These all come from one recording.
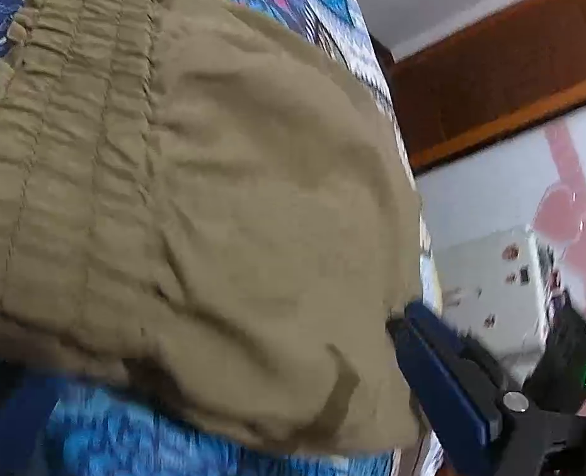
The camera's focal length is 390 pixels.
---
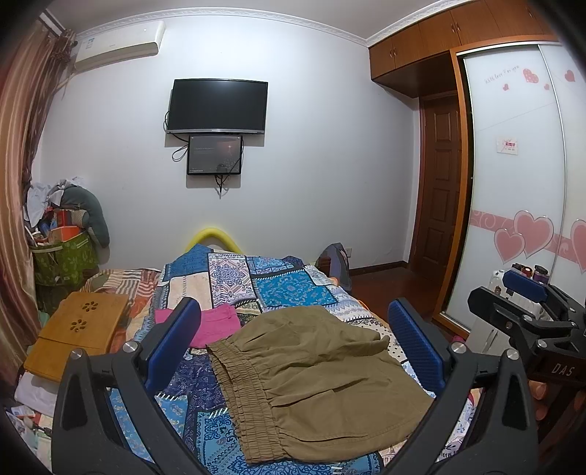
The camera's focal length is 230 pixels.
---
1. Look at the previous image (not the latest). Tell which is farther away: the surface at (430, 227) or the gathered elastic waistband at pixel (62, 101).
the surface at (430, 227)
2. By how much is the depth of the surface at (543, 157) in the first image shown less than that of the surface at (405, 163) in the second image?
986 millimeters
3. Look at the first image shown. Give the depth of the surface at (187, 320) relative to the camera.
99 millimeters
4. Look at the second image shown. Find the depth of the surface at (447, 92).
1580 millimeters
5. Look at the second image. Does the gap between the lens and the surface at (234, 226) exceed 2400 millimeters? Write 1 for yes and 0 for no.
0
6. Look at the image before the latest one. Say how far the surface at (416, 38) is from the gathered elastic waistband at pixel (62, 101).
2638 millimeters
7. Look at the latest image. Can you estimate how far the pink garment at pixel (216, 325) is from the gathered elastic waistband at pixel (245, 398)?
364 millimeters
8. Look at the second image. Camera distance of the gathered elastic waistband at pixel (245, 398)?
292 millimeters
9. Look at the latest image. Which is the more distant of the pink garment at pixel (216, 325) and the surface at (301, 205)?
the surface at (301, 205)
